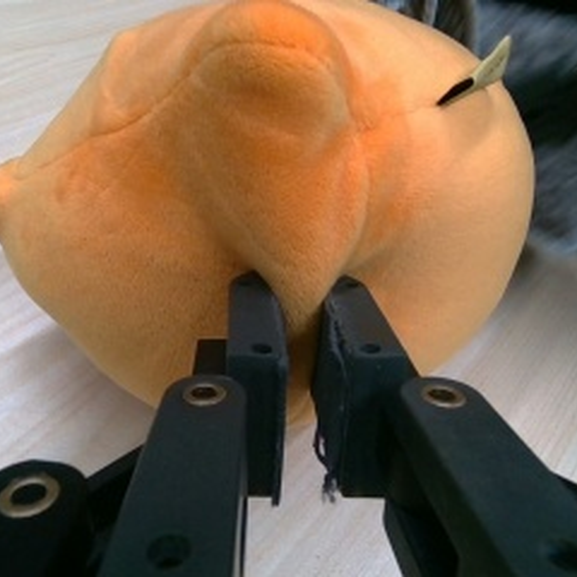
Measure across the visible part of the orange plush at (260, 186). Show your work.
Actual span ≈ 10.7 cm
Endpoints: (115, 40), (436, 362)
Apparent span = √((436 − 115)² + (362 − 40)²) = 455 px
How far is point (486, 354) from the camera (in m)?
0.213
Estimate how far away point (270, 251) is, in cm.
9.6
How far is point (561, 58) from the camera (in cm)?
15.3
